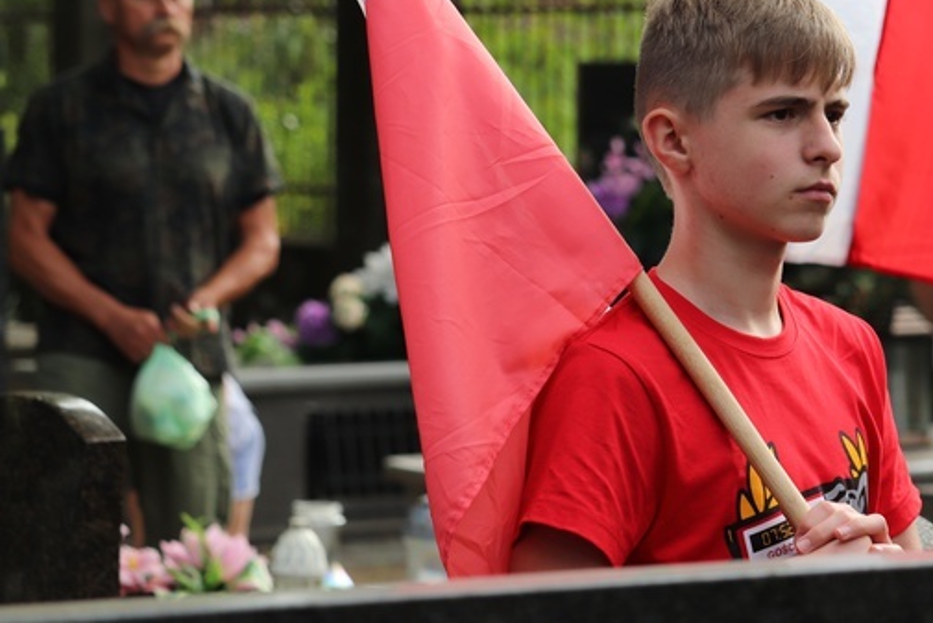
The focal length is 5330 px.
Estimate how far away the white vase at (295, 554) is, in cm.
1398.4
